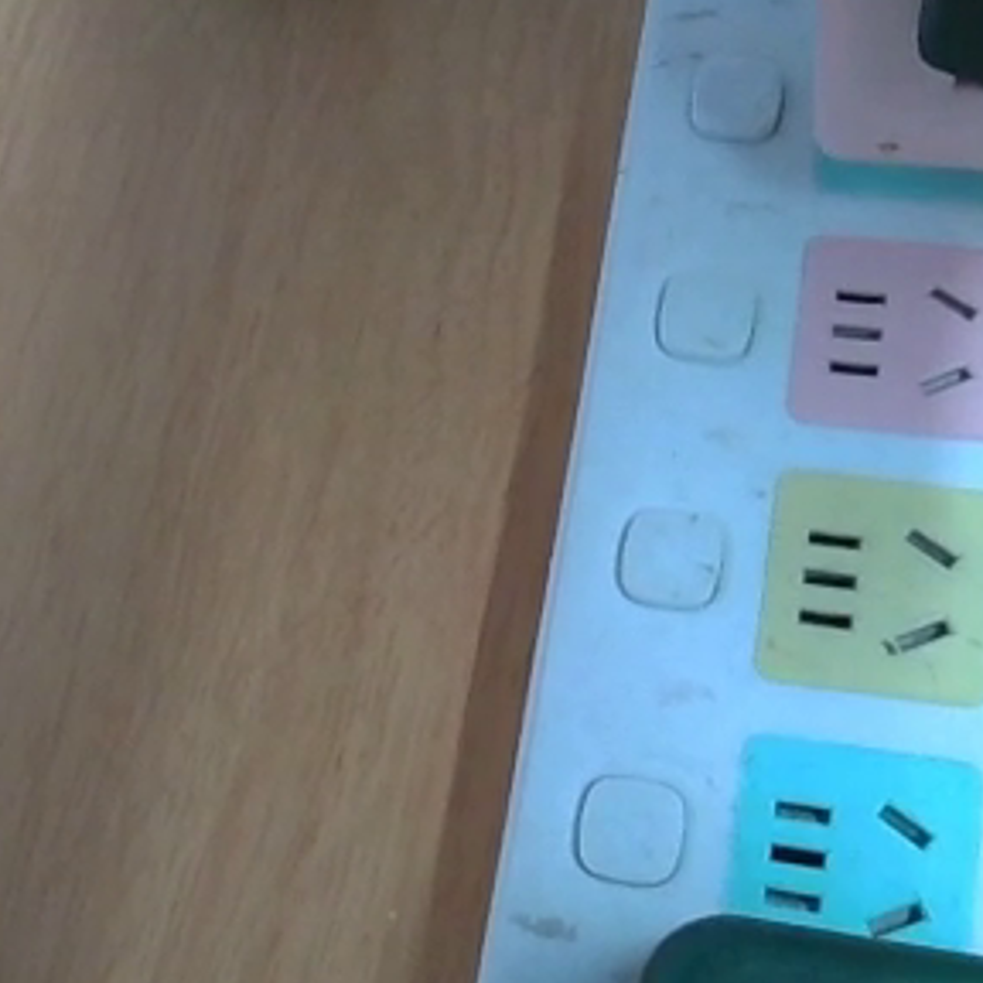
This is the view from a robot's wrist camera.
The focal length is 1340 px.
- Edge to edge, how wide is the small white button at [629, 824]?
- approx. 1.5cm
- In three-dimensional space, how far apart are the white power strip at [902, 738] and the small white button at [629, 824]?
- approx. 4.1cm
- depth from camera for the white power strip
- approx. 19.2cm
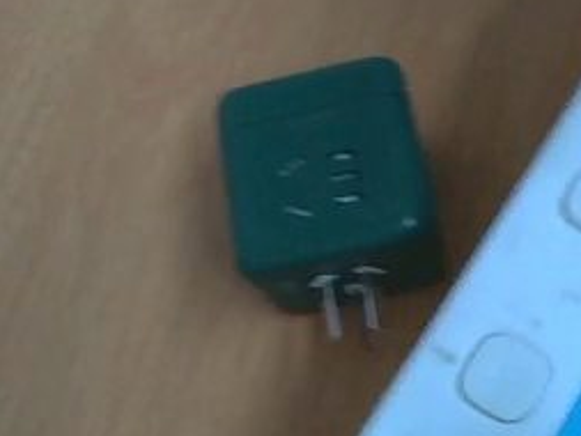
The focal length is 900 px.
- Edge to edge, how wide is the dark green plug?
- approx. 5.5cm
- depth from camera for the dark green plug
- approx. 24.4cm
